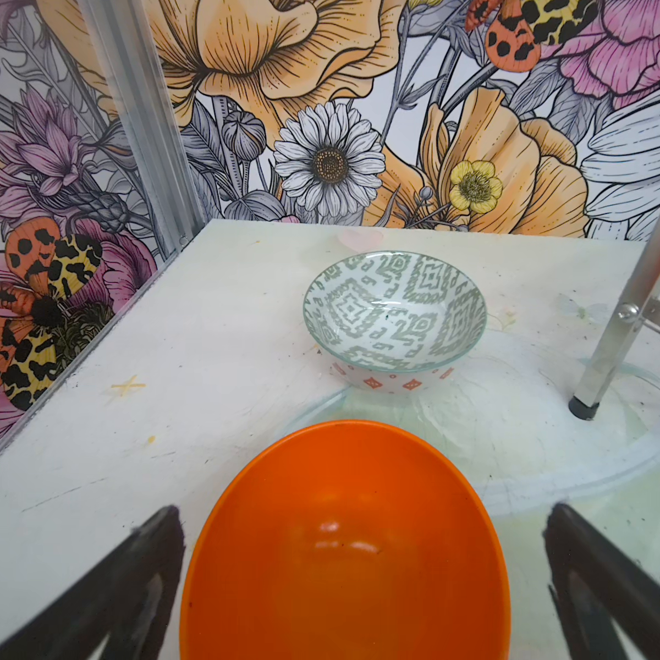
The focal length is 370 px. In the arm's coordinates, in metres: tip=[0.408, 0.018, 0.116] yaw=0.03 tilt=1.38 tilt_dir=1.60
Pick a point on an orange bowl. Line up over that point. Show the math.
Orange bowl: pixel (344, 549)
Spot straight below the gripper: (364, 643)
Gap right in the picture: about -0.009 m
Gap up in the picture: about 0.031 m
Picture right, in the arm's axes = (cos(yaw), sin(yaw)) = (cos(0.03), sin(0.03)) = (1.000, 0.030)
Picture up, in the arm's axes = (-sin(yaw), cos(yaw)) = (-0.030, 1.000)
Move = gap right * picture right + gap up * picture up = -0.009 * (1.000, 0.030) + 0.031 * (-0.030, 1.000) = (-0.010, 0.031) m
Goal = tip + move = (0.408, 0.018) + (-0.010, 0.031) = (0.398, 0.049) m
Distance to move = sqrt((-0.010)^2 + 0.031^2) = 0.033 m
Lined up before the move (within 0.02 m)? 0.033 >= 0.02, so no
